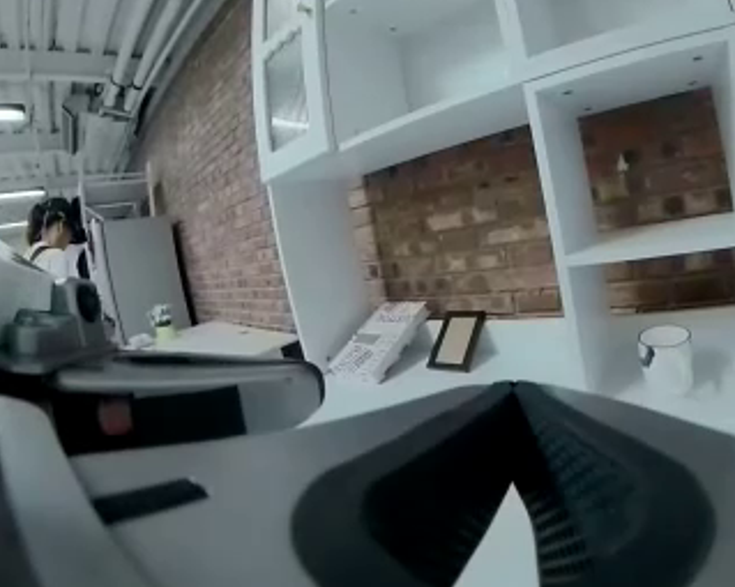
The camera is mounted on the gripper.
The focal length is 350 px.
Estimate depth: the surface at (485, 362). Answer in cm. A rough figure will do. I'd estimate 78 centimeters.
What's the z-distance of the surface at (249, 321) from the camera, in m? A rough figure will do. Close to 2.02 meters.
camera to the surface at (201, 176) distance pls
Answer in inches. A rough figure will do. Maybe 86 inches.
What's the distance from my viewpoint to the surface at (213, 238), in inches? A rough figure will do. Approximately 86 inches.
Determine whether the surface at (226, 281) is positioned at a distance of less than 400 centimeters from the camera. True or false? true
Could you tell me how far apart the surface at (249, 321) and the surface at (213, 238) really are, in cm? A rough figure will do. The distance is about 57 centimeters.
